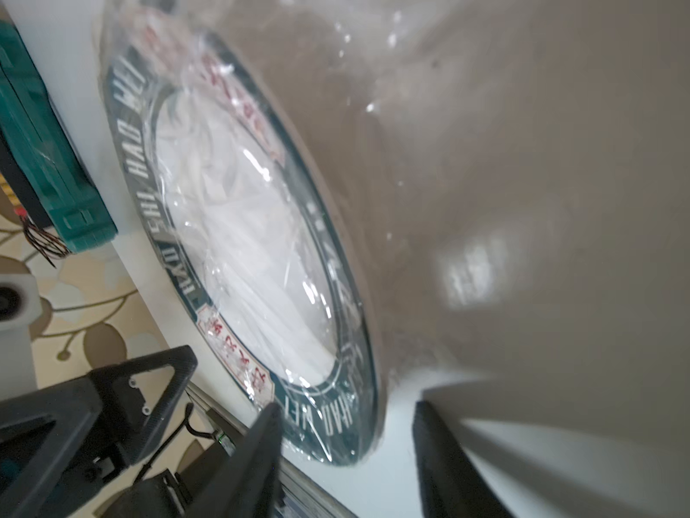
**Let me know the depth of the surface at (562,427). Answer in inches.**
2.6

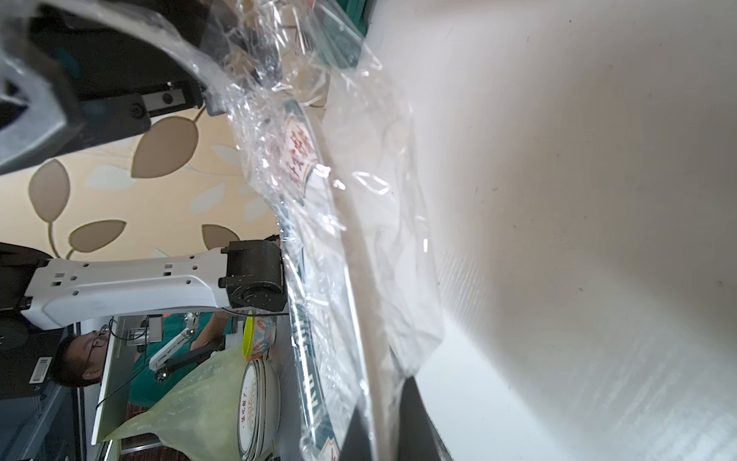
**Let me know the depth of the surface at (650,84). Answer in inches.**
5.0

